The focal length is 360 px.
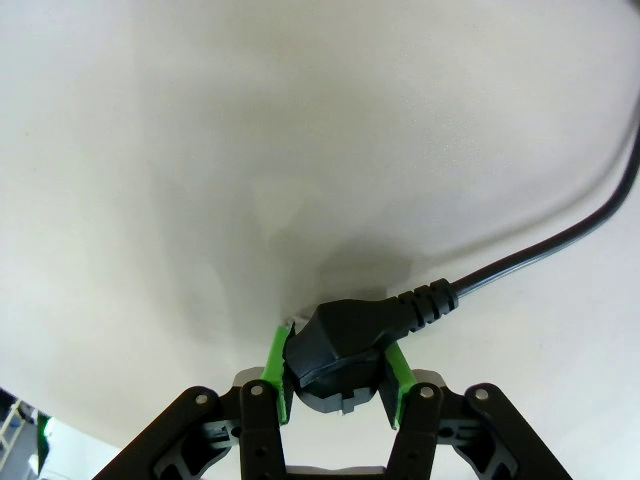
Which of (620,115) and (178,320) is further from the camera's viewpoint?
(178,320)

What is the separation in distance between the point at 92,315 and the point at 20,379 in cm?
14.3

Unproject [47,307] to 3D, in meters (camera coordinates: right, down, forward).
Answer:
(-0.153, 0.033, 0.159)

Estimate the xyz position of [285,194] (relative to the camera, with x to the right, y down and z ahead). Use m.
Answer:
(-0.013, -0.019, 0.128)

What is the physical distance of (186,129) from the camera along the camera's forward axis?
0.380ft

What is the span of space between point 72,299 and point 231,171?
116 millimetres

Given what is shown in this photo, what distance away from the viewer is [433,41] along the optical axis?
0.10 metres

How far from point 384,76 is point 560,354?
6.99 inches

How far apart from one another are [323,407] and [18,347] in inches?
8.61

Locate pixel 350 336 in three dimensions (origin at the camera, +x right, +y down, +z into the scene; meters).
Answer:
(0.010, 0.028, 0.114)

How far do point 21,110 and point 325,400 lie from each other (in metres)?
0.17

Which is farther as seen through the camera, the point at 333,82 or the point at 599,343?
the point at 599,343

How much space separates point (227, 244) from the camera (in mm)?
138

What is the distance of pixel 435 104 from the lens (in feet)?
0.36

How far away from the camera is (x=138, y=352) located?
0.562 ft

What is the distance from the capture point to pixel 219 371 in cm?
17.5

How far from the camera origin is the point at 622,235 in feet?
0.43

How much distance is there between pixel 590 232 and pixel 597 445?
28.5cm

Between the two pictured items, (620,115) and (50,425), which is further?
(50,425)

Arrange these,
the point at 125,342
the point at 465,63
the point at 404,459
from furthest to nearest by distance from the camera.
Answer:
the point at 125,342
the point at 465,63
the point at 404,459

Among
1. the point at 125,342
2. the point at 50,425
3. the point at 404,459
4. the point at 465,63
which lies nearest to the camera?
the point at 404,459

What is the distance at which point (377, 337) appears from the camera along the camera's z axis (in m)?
0.12

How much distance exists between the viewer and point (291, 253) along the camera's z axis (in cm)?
14.0
